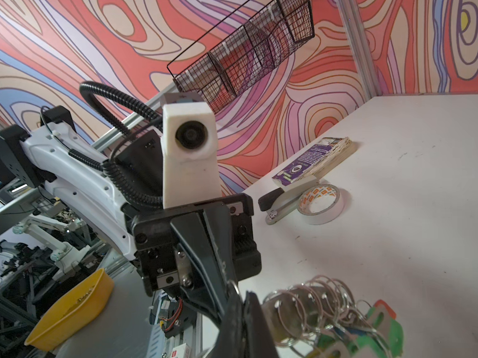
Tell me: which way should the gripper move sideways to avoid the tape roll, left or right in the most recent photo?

left

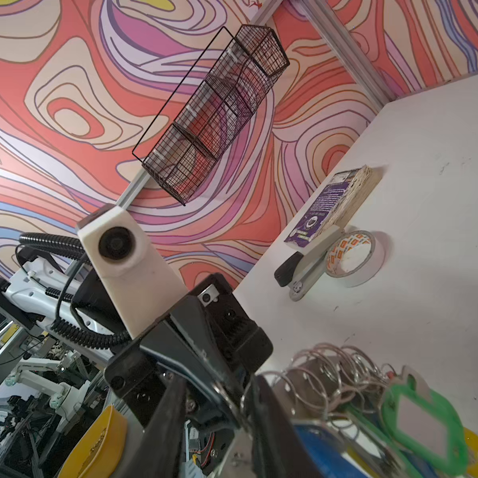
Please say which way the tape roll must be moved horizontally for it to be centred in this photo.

left

